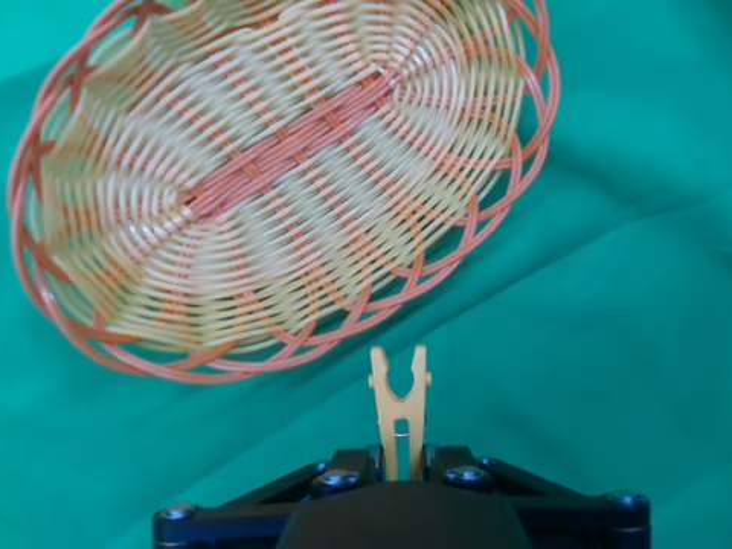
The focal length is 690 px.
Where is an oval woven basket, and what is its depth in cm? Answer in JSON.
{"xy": [276, 160], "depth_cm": 28.0}
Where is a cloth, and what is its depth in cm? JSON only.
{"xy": [659, 330], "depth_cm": 38.7}
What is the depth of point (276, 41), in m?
0.268
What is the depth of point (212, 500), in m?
0.307
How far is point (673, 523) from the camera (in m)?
0.425
